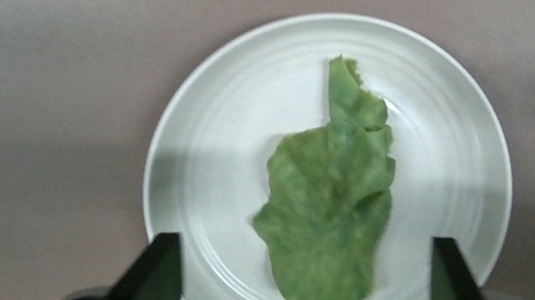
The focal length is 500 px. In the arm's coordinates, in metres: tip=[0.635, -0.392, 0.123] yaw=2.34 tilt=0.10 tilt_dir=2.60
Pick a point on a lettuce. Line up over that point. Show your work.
Lettuce: pixel (327, 208)
Going straight down, the gripper lands at: (300, 178)
Gap right in the image ≈ 0.015 m
Gap up in the image ≈ -0.017 m
Image right, in the arm's axes = (cos(yaw), sin(yaw)) = (cos(2.34), sin(2.34)) = (-0.696, 0.718)
Image up, in the arm's axes = (-sin(yaw), cos(yaw)) = (-0.718, -0.696)
Move = gap right × image right + gap up × image up = 0.015 × (-0.696, 0.718) + (-0.017) × (-0.718, -0.696) = (0.002, 0.023) m
Target = tip + move = (0.635, -0.392) + (0.002, 0.023) = (0.637, -0.369) m
Distance to move = √(0.002² + 0.023²) = 0.023 m
Already lined up (within 0.02 m)? 0.023 ≥ 0.02, so no
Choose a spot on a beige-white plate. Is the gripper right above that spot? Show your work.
Beige-white plate: pixel (212, 137)
Going straight down, the gripper lands at: (300, 178)
Gap right in the image ≈ -0.048 m
Gap up in the image ≈ 0.024 m
Image right, in the arm's axes = (cos(yaw), sin(yaw)) = (cos(2.34), sin(2.34)) = (-0.696, 0.718)
Image up, in the arm's axes = (-sin(yaw), cos(yaw)) = (-0.718, -0.696)
Move = gap right × image right + gap up × image up = -0.048 × (-0.696, 0.718) + 0.024 × (-0.718, -0.696) = (0.016, -0.051) m
Target = tip + move = (0.635, -0.392) + (0.016, -0.051) = (0.651, -0.443) m
Distance to move = √(0.016² + (-0.051)²) = 0.053 m
Lined up (within 0.02 m)? 0.053 ≥ 0.02, so no
